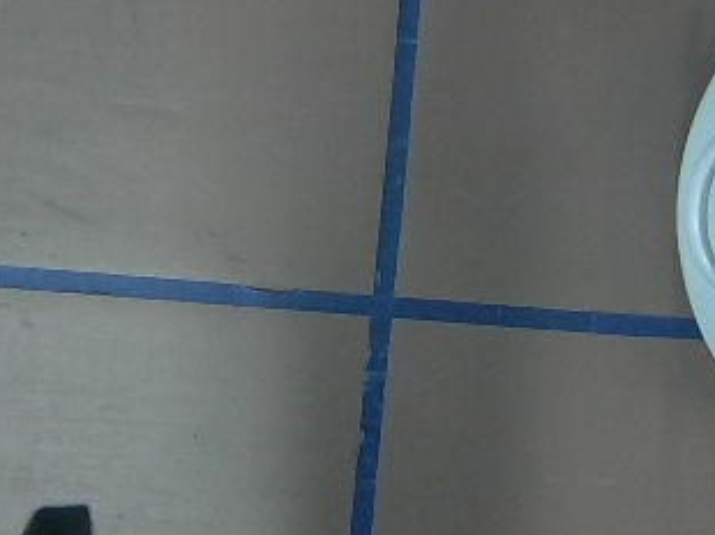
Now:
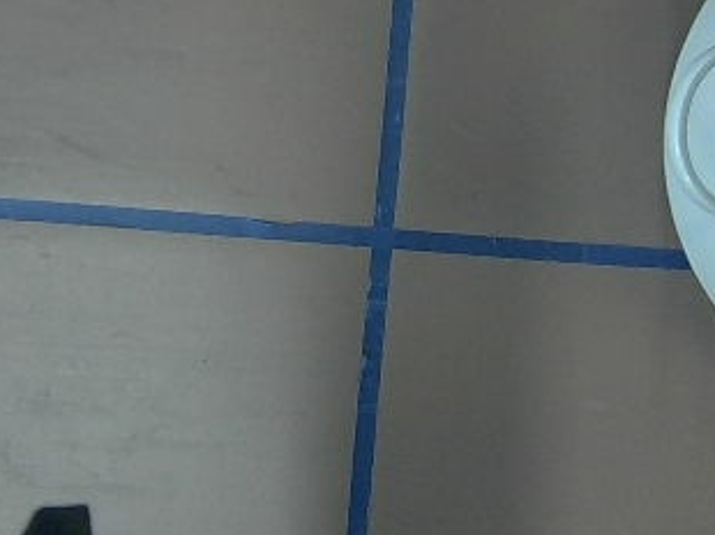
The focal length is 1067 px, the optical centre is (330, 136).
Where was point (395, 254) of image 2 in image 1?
[395, 324]
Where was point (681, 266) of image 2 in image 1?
[692, 335]
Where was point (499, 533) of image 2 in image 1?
out of view
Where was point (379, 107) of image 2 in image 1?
[379, 169]
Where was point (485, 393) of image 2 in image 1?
[489, 468]
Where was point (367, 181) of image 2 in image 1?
[367, 246]
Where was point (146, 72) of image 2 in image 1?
[135, 132]
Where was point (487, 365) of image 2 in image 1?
[491, 439]
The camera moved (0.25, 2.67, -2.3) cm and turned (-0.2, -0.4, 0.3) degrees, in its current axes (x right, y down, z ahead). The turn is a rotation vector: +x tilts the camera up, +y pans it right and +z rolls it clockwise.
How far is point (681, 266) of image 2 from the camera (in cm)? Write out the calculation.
Match in image 1: (692, 335)
Lens distortion: small
Corrected for the turn = (692, 335) rotated by (0.2, 0.4, -0.3) degrees = (701, 330)
Shift in y = 330 - 266 = 64 px
Pixels from centre = 330 - 136 = 194 px
Depth = (focal length × move down - pixels from centre × move ahead) / shift = (1067 × 2.67 - 194 × (-2.3)) / 64 = (2848.89 - (-446.2)) / 64 = 3295.09 / 64 = 51.5 cm
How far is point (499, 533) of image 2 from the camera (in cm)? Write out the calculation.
Match in image 1: out of view, so can't triangulate
Depth by eye ≈ 51.2 cm
